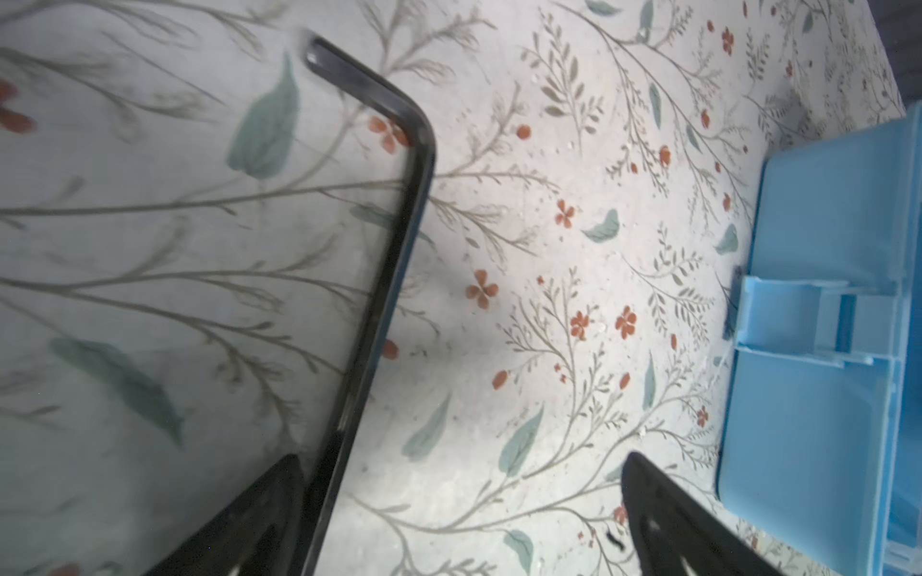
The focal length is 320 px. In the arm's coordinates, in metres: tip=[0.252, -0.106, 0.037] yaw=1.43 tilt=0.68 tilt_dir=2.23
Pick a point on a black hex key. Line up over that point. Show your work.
Black hex key: at (399, 239)
Where the gripper would land: (422, 438)
Error right in the image: about -0.008 m
Error up in the image: about 0.066 m
Image right, in the arm's axes = (cos(yaw), sin(yaw)) = (cos(1.43), sin(1.43)) = (0.140, 0.990)
Image up, in the arm's axes = (-sin(yaw), cos(yaw)) = (-0.990, 0.140)
Move = error right * image right + error up * image up = -0.008 * (0.140, 0.990) + 0.066 * (-0.990, 0.140) = (-0.066, 0.001) m
Target = tip + move = (0.252, -0.106) + (-0.066, 0.001) = (0.186, -0.105) m
Distance to move = sqrt((-0.066)^2 + 0.001^2) = 0.066 m
Lined up before moving (within 0.02 m)? 0.066 >= 0.02, so no
